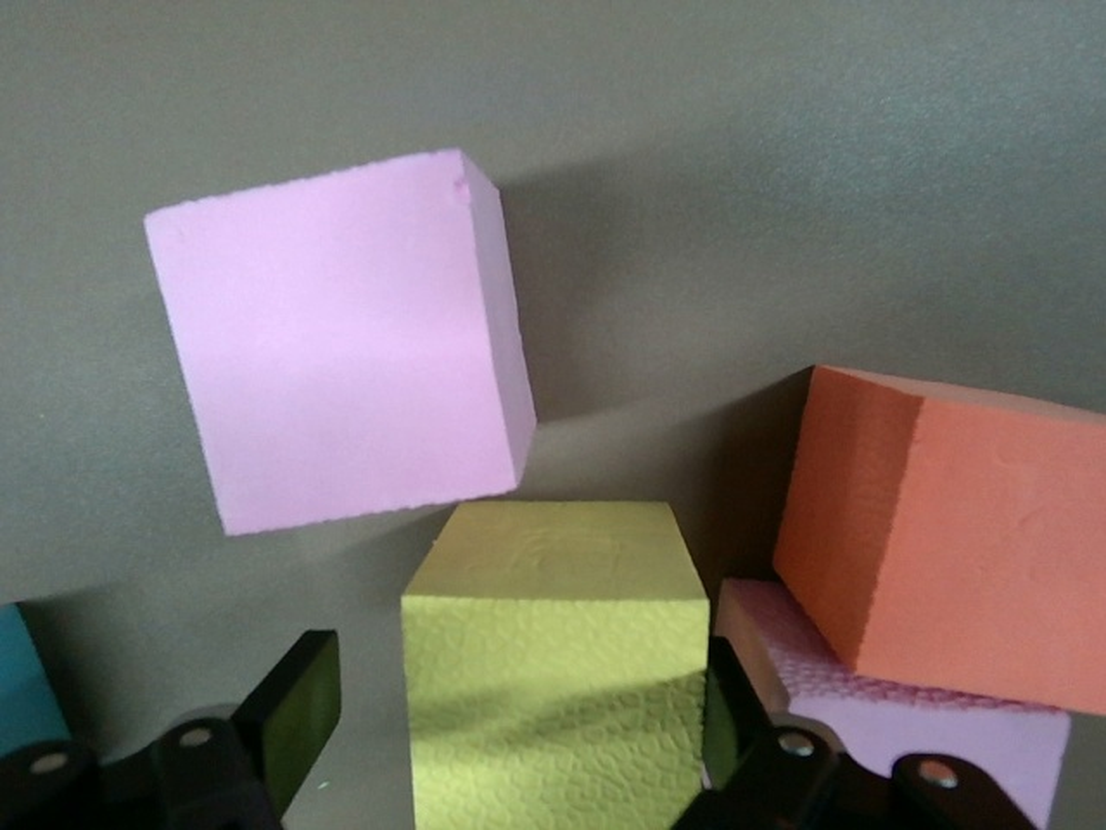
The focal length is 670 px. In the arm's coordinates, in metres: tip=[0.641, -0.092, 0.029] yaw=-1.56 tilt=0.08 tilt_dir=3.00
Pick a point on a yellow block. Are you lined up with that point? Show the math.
Yellow block: at (557, 664)
Spot straight below the gripper: (516, 676)
Error right in the picture ≈ 0.011 m
Error up in the picture ≈ 0.021 m
Picture right, in the arm's axes = (cos(yaw), sin(yaw)) = (cos(-1.56), sin(-1.56)) = (0.011, -1.000)
Picture up, in the arm's axes = (-sin(yaw), cos(yaw)) = (1.000, 0.011)
Move = error right * picture right + error up * picture up = 0.011 * (0.011, -1.000) + 0.021 * (1.000, 0.011) = (0.021, -0.011) m
Goal = tip + move = (0.641, -0.092) + (0.021, -0.011) = (0.662, -0.103) m
Length of the move = sqrt(0.021^2 + (-0.011)^2) = 0.024 m
Lined up (within 0.02 m)? 0.024 >= 0.02, so no
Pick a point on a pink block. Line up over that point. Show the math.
Pink block: at (337, 338)
Spot straight below the gripper: (516, 676)
Error right in the picture ≈ -0.028 m
Error up in the picture ≈ 0.084 m
Picture right, in the arm's axes = (cos(yaw), sin(yaw)) = (cos(-1.56), sin(-1.56)) = (0.011, -1.000)
Picture up, in the arm's axes = (-sin(yaw), cos(yaw)) = (1.000, 0.011)
Move = error right * picture right + error up * picture up = -0.028 * (0.011, -1.000) + 0.084 * (1.000, 0.011) = (0.084, 0.029) m
Goal = tip + move = (0.641, -0.092) + (0.084, 0.029) = (0.725, -0.063) m
Length of the move = sqrt(0.084^2 + 0.029^2) = 0.089 m
Lined up already (within 0.02 m)? 0.089 >= 0.02, so no
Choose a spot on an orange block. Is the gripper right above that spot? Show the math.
Orange block: at (942, 538)
Spot straight below the gripper: (516, 676)
Error right in the picture ≈ 0.087 m
Error up in the picture ≈ 0.043 m
Picture right, in the arm's axes = (cos(yaw), sin(yaw)) = (cos(-1.56), sin(-1.56)) = (0.011, -1.000)
Picture up, in the arm's axes = (-sin(yaw), cos(yaw)) = (1.000, 0.011)
Move = error right * picture right + error up * picture up = 0.087 * (0.011, -1.000) + 0.043 * (1.000, 0.011) = (0.044, -0.087) m
Goal = tip + move = (0.641, -0.092) + (0.044, -0.087) = (0.685, -0.179) m
Length of the move = sqrt(0.044^2 + (-0.087)^2) = 0.097 m
Lined up (within 0.02 m)? 0.097 >= 0.02, so no
